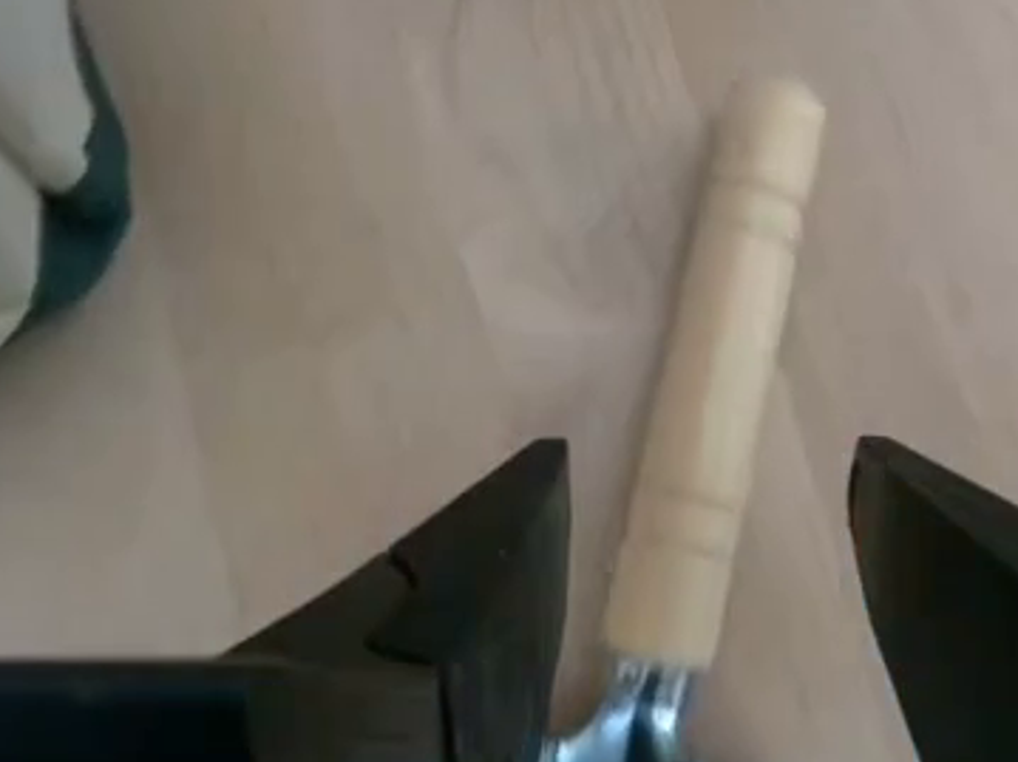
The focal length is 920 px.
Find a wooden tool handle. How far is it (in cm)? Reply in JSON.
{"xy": [664, 610], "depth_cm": 14.6}
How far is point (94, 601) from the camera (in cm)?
13.9
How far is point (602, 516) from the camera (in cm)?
15.2
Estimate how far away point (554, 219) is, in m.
0.16
